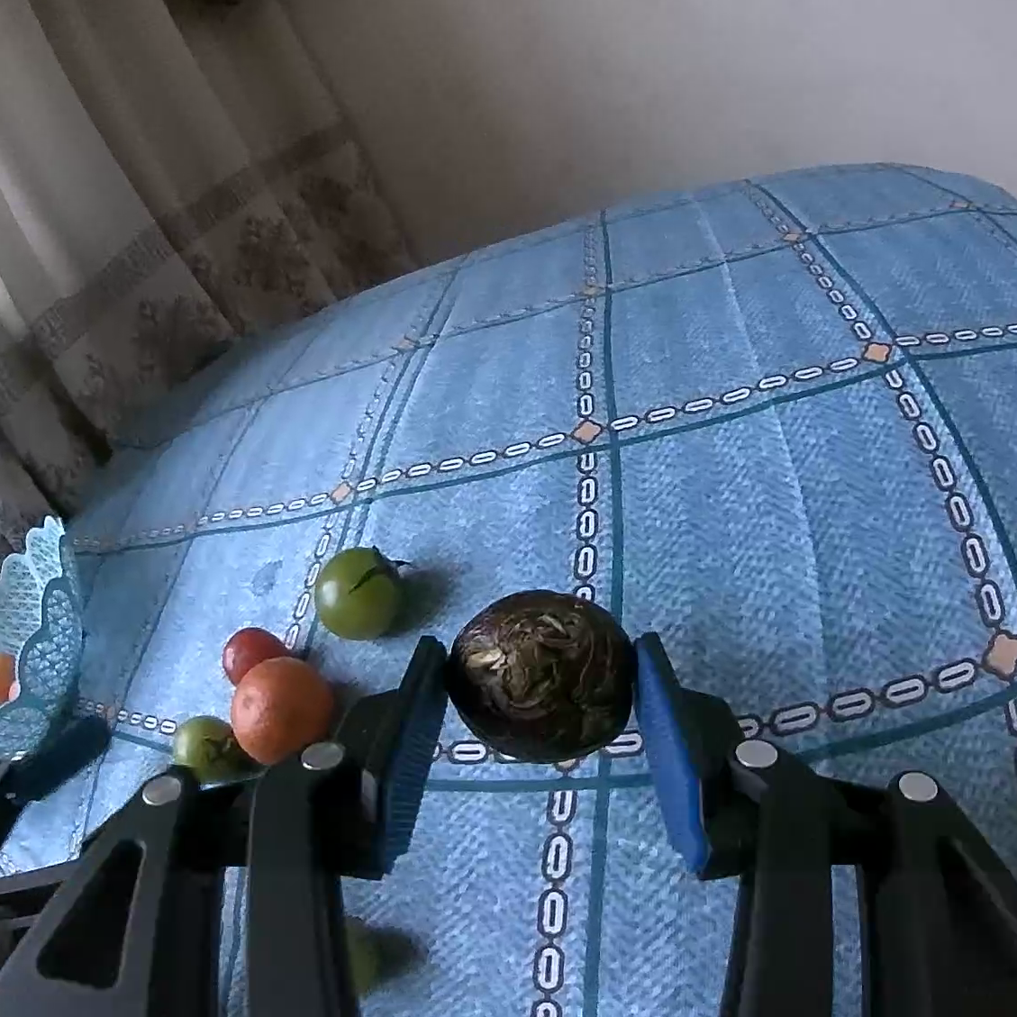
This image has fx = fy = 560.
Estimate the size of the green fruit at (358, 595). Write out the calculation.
Physical span ≈ 3.3 cm
Opposite edges: (358, 548), (358, 639)
Span in pixels = 639 - 548 = 91 px
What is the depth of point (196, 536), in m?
0.288
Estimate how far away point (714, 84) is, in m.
0.731
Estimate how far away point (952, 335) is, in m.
0.177
